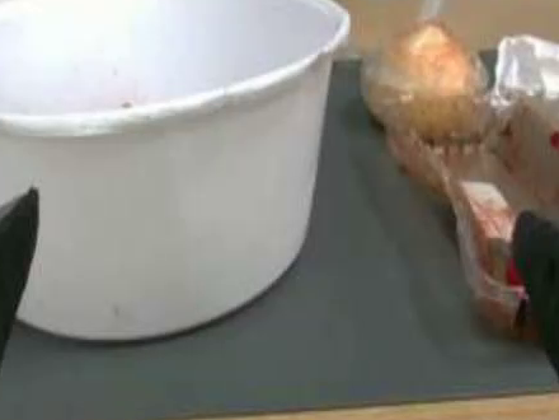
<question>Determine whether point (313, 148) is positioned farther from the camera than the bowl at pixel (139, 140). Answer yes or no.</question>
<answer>Yes.</answer>
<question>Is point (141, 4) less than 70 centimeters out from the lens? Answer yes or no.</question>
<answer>Yes.</answer>
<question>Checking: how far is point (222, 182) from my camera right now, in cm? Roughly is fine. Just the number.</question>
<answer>26</answer>
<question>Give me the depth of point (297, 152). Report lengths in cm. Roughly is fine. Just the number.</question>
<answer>30</answer>
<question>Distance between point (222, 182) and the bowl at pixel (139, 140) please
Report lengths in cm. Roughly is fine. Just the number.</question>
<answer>4</answer>
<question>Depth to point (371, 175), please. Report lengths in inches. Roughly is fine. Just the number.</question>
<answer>17</answer>
